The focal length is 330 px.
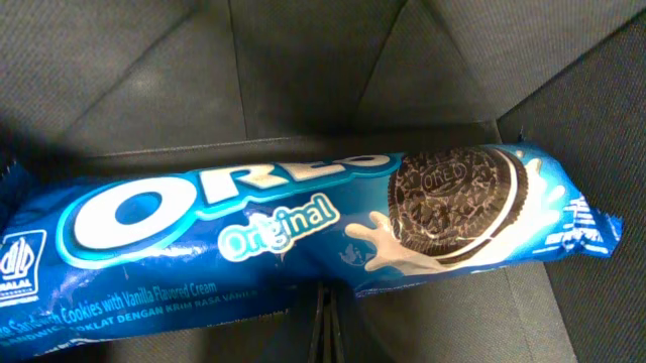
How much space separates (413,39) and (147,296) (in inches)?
3.77

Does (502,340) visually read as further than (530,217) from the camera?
Yes

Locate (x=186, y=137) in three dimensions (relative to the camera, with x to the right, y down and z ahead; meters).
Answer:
(-0.051, -0.016, 0.118)

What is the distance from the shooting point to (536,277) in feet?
0.443

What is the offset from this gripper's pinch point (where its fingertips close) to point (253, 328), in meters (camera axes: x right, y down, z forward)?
(-0.024, 0.017, 0.018)

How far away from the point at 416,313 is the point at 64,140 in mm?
136

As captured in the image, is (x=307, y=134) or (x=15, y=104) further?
(x=307, y=134)

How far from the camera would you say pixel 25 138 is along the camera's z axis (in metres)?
0.101

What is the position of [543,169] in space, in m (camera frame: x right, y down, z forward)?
(0.065, -0.004, 0.097)

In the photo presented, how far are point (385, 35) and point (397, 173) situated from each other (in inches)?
1.49

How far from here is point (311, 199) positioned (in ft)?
0.281

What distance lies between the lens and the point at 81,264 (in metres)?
0.075

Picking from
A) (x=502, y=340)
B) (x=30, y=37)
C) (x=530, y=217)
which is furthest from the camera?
(x=502, y=340)

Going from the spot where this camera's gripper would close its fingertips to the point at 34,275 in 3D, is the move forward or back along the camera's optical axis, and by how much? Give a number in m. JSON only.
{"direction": "back", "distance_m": 0.022}

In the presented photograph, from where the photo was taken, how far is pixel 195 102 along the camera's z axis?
0.101 metres

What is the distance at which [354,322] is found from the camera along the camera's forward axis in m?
0.067

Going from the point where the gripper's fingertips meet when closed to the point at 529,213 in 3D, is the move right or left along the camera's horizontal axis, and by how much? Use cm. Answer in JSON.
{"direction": "right", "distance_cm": 5.8}

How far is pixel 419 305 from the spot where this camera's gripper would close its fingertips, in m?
0.048

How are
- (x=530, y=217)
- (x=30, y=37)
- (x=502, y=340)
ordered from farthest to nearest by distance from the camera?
(x=502, y=340) > (x=530, y=217) > (x=30, y=37)

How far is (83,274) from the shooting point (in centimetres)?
7.4

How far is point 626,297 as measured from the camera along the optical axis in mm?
108

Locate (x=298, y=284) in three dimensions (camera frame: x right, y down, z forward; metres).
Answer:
(-0.007, 0.026, 0.084)

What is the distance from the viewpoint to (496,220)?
0.090 m

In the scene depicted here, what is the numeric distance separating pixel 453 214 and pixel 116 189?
90mm

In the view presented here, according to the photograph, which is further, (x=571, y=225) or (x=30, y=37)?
(x=571, y=225)

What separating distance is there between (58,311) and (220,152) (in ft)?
0.229

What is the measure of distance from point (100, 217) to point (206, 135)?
0.048 meters
